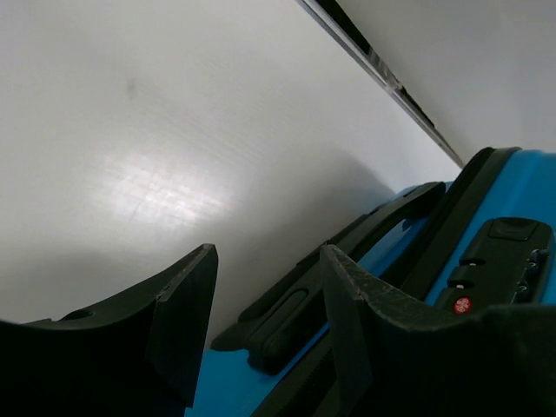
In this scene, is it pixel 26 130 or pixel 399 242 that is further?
pixel 399 242

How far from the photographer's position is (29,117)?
0.175 meters

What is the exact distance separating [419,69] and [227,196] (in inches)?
11.32

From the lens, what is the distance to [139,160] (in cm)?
21.2

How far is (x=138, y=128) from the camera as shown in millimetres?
212

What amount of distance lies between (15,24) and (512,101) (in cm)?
46.9

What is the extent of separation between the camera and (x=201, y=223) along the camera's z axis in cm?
24.0

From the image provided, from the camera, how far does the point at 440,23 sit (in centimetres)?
32.8

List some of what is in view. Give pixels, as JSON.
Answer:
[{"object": "lock", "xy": [504, 261]}]

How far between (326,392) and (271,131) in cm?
19.5

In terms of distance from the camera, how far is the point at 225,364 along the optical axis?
20.0 centimetres

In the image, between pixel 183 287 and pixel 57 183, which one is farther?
pixel 57 183

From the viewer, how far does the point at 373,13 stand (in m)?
0.337

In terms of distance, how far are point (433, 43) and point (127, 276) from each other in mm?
362

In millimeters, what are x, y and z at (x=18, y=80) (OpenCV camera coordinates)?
(-134, -68, 173)

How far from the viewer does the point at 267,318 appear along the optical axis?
0.707ft

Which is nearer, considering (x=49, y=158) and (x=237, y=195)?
(x=49, y=158)

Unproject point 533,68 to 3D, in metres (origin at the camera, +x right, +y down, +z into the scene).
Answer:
(0.261, -0.149, 0.346)
